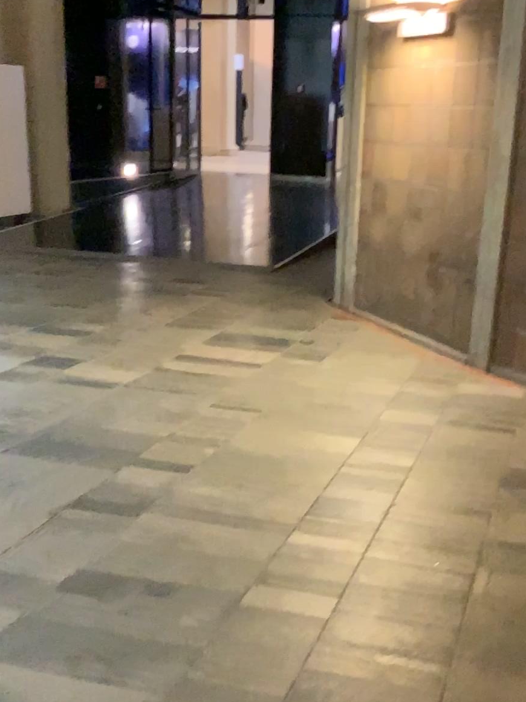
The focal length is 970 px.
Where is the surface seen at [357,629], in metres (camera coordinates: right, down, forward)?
(0.30, 0.87, 2.97)

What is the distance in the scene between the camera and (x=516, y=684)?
2685 mm

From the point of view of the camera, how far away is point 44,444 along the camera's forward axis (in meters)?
4.52

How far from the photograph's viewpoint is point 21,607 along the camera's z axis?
3.05m

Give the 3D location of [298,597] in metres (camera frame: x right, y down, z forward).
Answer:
(0.12, 0.82, 3.16)

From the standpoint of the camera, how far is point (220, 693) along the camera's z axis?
260 cm

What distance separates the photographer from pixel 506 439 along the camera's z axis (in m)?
4.87

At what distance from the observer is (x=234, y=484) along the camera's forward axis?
4.12 metres

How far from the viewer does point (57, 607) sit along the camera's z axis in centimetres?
305

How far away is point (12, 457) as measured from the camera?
14.2 feet

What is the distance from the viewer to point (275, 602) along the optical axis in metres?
3.12

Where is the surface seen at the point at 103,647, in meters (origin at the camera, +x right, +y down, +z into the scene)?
(-0.47, 0.88, 2.82)
